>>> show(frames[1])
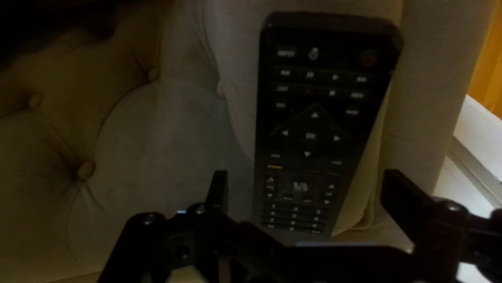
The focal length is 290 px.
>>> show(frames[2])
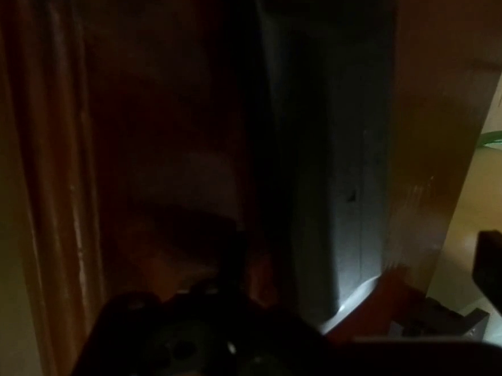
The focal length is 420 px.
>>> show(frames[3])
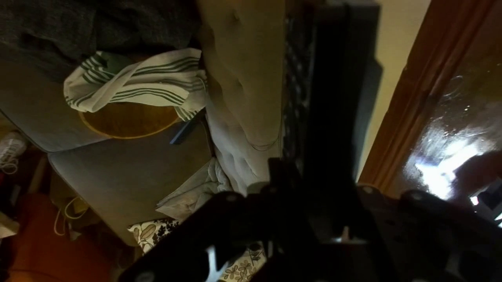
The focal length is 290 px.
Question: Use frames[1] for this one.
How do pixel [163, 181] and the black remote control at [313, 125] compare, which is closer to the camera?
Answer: The black remote control at [313, 125].

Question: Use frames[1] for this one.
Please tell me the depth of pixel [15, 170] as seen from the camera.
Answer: Around 294 millimetres.

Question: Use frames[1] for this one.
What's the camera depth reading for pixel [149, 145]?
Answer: Around 260 millimetres.

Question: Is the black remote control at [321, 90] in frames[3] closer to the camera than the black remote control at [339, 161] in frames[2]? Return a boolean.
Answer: True

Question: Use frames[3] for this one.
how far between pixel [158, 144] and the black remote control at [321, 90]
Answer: Around 1038 millimetres.

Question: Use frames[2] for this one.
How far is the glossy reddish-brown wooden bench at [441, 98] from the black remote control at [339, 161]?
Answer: Around 110 millimetres.

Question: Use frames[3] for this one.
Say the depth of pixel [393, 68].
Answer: Around 274 millimetres.

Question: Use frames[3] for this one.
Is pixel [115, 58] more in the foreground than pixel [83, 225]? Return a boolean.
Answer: True

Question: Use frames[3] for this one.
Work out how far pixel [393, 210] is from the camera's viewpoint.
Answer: Around 105 millimetres.

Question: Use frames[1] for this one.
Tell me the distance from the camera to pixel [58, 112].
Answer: Around 327 millimetres.

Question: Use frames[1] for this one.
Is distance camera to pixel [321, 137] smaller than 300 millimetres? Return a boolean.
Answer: True

